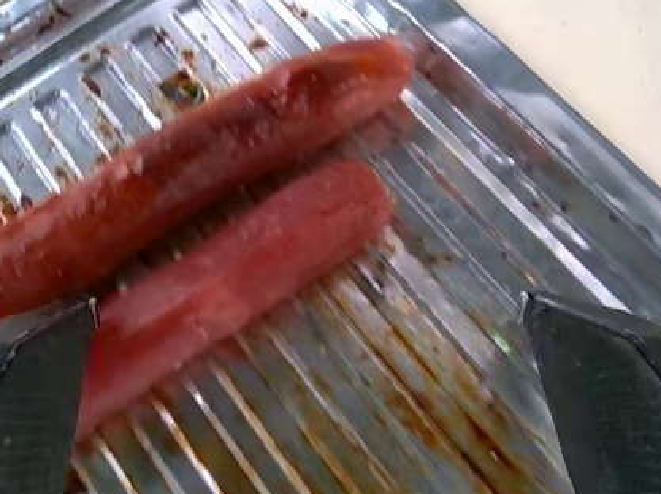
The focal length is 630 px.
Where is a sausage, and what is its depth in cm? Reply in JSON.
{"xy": [64, 244], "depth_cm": 11.3}
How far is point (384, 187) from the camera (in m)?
0.119
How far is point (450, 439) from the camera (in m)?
0.114
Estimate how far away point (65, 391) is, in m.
0.086
